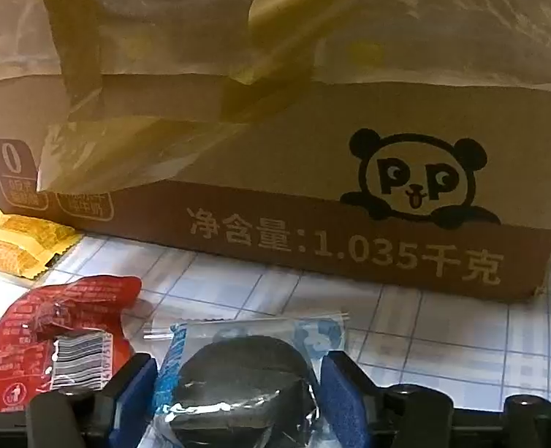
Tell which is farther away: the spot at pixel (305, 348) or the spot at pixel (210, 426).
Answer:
spot at pixel (305, 348)
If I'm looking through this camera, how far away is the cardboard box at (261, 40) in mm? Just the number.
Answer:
144
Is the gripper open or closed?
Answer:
The gripper is open, with its fingers apart on either side of the dark packaged item.
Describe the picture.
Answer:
A brown cardboard box with a panda logo and tape stands on a white surface with blue grid lines, with red, yellow and clear-and-blue wrapped packets in front of it and gripper fingers at the bottom edge.
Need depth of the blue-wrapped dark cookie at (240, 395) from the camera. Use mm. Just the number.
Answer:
127
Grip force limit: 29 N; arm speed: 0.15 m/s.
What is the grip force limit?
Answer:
29 N
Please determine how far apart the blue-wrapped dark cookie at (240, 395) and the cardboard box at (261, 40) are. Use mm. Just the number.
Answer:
93
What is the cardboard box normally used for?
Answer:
It is used for packing, storing and shipping goods.
